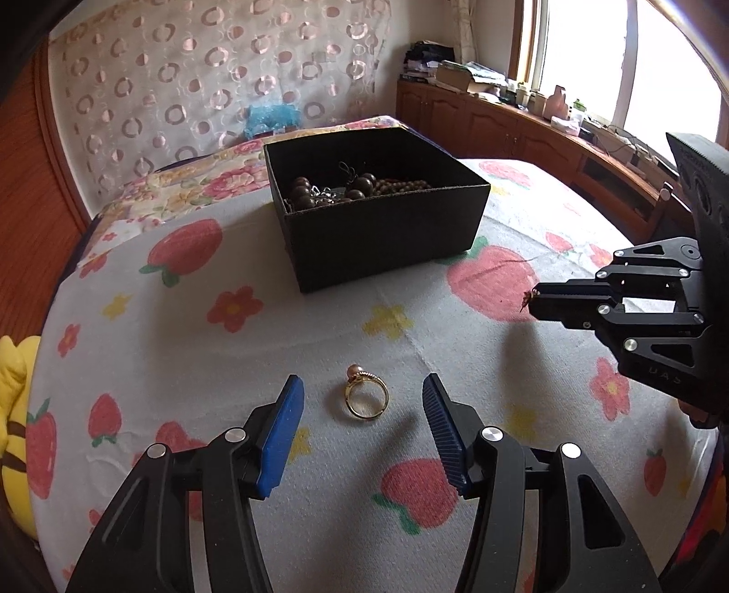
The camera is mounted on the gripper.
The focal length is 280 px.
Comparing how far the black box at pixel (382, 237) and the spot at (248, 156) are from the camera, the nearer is the black box at pixel (382, 237).
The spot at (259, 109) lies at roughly 1442 mm from the camera.
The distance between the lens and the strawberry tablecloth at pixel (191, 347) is 141 mm.
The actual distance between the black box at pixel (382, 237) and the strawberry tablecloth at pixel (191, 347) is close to 129 mm.
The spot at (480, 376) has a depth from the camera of 135 mm.
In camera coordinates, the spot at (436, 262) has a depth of 187 mm.
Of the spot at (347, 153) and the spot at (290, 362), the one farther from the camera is the spot at (347, 153).
